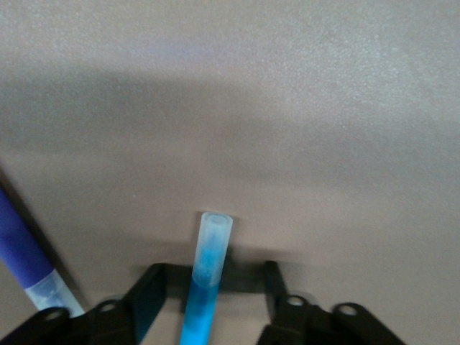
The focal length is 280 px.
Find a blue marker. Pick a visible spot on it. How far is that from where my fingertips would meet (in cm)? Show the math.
Where the fingertips would meet: pixel (213, 274), depth ≈ 16.4 cm
Blue marker: pixel (205, 280), depth ≈ 14.1 cm
Ahead = object depth - fingertip depth = 14.1 - 16.4 = -2.3 cm
Right of the fingertips ≈ -0.3 cm
Down from the fingertips ≈ -0.5 cm
Total distance = sqrt(ahead^2 + right^2 + down^2) = sqrt((-2.3)^2 + (-0.3)^2 + (-0.5)^2) = 2.4 cm
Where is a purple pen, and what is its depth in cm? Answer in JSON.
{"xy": [29, 255], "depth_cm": 13.6}
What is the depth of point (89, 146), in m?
0.13
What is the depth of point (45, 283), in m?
0.14
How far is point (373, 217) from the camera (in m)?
0.14
